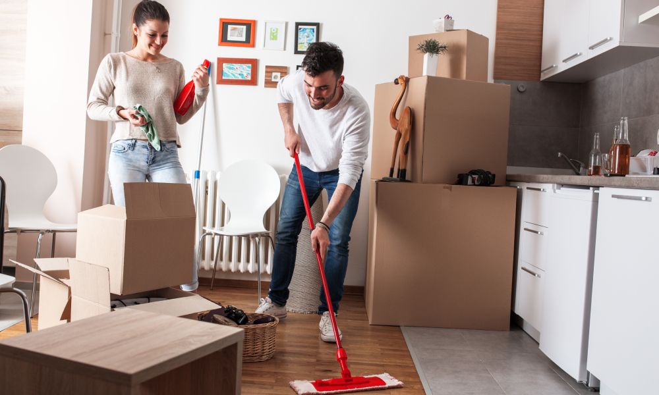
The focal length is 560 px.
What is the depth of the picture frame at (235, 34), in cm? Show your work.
Edges: (218, 33), (255, 32)
True size: about 22.6 cm
Size in pixels = sqrt((255 - 218)^2 + (33 - 32)^2) = 37 px
Depth = focal length * true size / size in pixels = 560 * 22.6 / 37 = 342.1 cm
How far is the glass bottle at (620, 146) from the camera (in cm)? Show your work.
Edges: (621, 117), (619, 176)
True size: about 22.6 cm
Size in pixels = sqrt((621 - 619)^2 + (176 - 117)^2) = 59 px
Depth = focal length * true size / size in pixels = 560 * 22.6 / 59 = 214.5 cm
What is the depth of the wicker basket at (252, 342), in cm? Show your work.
Edges: (196, 318), (277, 329)
True size: about 30.7 cm
Size in pixels = sqrt((277 - 196)^2 + (329 - 318)^2) = 82 px
Depth = focal length * true size / size in pixels = 560 * 30.7 / 82 = 209.7 cm
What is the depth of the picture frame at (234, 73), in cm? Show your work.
Edges: (216, 71), (257, 72)
True size: about 25.6 cm
Size in pixels = sqrt((257 - 216)^2 + (72 - 71)^2) = 41 px
Depth = focal length * true size / size in pixels = 560 * 25.6 / 41 = 349.7 cm
